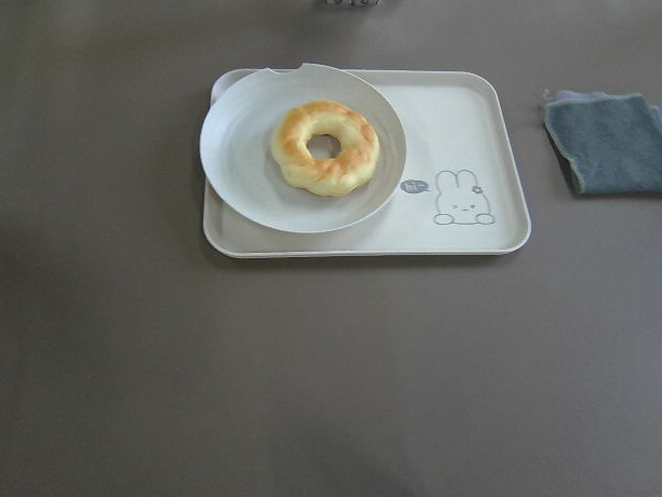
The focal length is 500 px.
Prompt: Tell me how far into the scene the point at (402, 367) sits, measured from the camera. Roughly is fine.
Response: approximately 428 mm

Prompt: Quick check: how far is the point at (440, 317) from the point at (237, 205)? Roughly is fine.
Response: approximately 210 mm

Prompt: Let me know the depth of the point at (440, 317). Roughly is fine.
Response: approximately 448 mm

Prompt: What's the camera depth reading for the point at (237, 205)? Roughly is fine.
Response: approximately 464 mm

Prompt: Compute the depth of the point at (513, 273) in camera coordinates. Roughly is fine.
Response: approximately 468 mm

